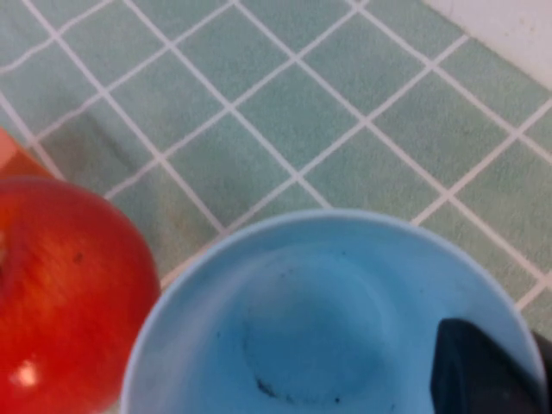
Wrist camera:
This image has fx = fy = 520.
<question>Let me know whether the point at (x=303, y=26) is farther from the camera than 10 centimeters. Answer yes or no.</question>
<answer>Yes</answer>
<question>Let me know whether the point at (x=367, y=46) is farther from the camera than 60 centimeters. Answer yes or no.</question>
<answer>No</answer>
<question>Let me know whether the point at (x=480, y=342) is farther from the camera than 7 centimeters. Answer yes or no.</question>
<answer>Yes</answer>
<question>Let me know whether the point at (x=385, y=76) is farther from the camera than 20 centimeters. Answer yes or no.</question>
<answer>Yes</answer>
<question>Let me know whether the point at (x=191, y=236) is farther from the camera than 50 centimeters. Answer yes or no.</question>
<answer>No</answer>
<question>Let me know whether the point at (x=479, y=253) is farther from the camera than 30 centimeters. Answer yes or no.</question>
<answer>No</answer>
